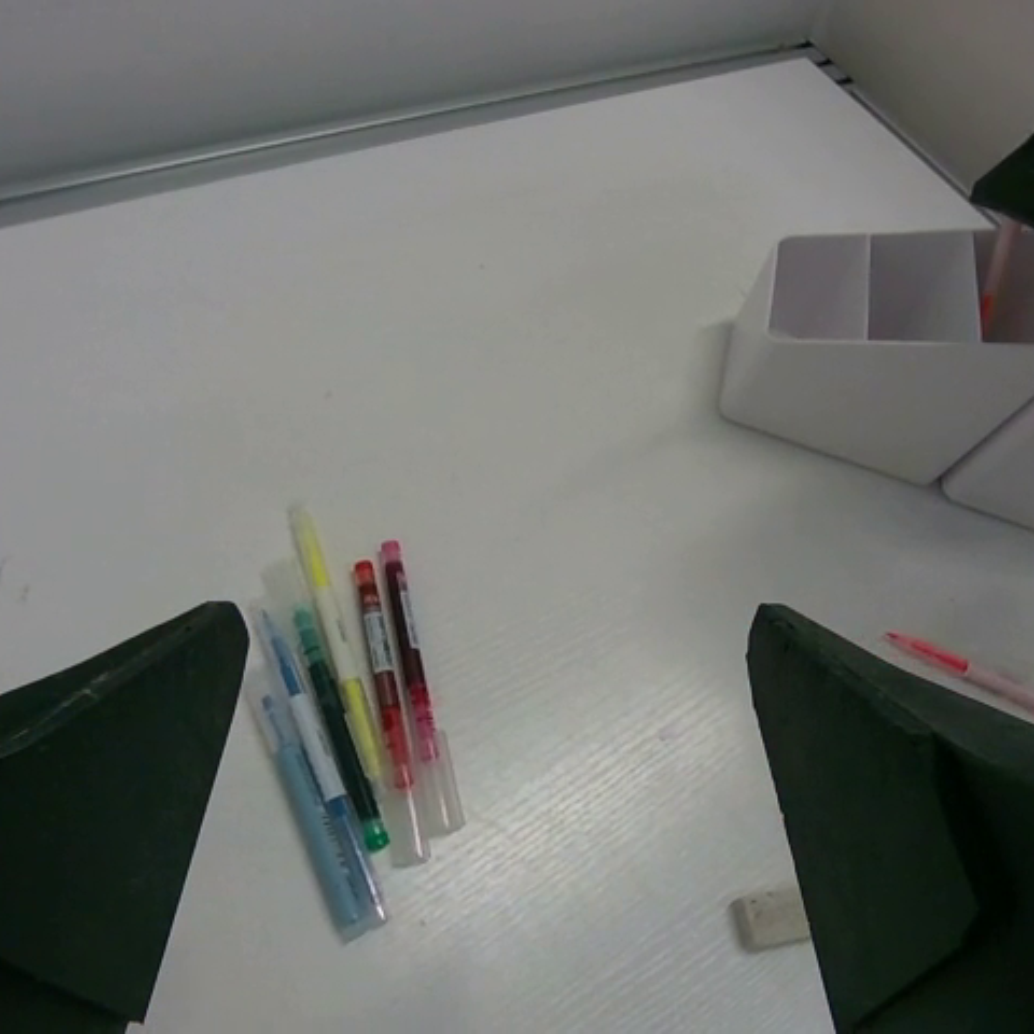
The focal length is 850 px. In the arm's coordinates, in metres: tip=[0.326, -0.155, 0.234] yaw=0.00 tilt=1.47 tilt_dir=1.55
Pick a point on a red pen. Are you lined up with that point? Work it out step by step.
Red pen: at (444, 817)
Going straight down, the gripper lands at: (403, 880)
Gap right in the image ≈ 0.015 m
Gap up in the image ≈ 0.025 m
Image right, in the arm's axes = (cos(yaw), sin(yaw)) = (cos(0.00), sin(0.00)) = (1.000, 0.000)
Image up, in the arm's axes = (-sin(yaw), cos(yaw)) = (0.000, 1.000)
Move = gap right * image right + gap up * image up = 0.015 * (1.000, 0.000) + 0.025 * (0.000, 1.000) = (0.015, 0.025) m
Goal = tip + move = (0.326, -0.155) + (0.015, 0.025) = (0.341, -0.130) m
Distance to move = sqrt(0.015^2 + 0.025^2) = 0.029 m
Lined up (within 0.02 m)? 0.029 >= 0.02, so no
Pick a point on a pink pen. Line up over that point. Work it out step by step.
Pink pen: at (1000, 683)
Going straight down, the gripper lands at: (403, 880)
Gap right in the image ≈ 0.307 m
Gap up in the image ≈ 0.107 m
Image right, in the arm's axes = (cos(yaw), sin(yaw)) = (cos(0.00), sin(0.00)) = (1.000, 0.000)
Image up, in the arm's axes = (-sin(yaw), cos(yaw)) = (0.000, 1.000)
Move = gap right * image right + gap up * image up = 0.307 * (1.000, 0.000) + 0.107 * (0.000, 1.000) = (0.307, 0.107) m
Goal = tip + move = (0.326, -0.155) + (0.307, 0.107) = (0.633, -0.048) m
Distance to move = sqrt(0.307^2 + 0.107^2) = 0.325 m
Already lined up (within 0.02 m)? 0.325 >= 0.02, so no
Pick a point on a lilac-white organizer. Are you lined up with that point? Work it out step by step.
Lilac-white organizer: at (860, 360)
Going straight down, the gripper lands at: (403, 880)
Gap right in the image ≈ 0.215 m
Gap up in the image ≈ 0.250 m
Image right, in the arm's axes = (cos(yaw), sin(yaw)) = (cos(0.00), sin(0.00)) = (1.000, 0.000)
Image up, in the arm's axes = (-sin(yaw), cos(yaw)) = (0.000, 1.000)
Move = gap right * image right + gap up * image up = 0.215 * (1.000, 0.000) + 0.250 * (0.000, 1.000) = (0.215, 0.250) m
Goal = tip + move = (0.326, -0.155) + (0.215, 0.250) = (0.541, 0.095) m
Distance to move = sqrt(0.215^2 + 0.250^2) = 0.330 m
Lined up (within 0.02 m)? 0.330 >= 0.02, so no
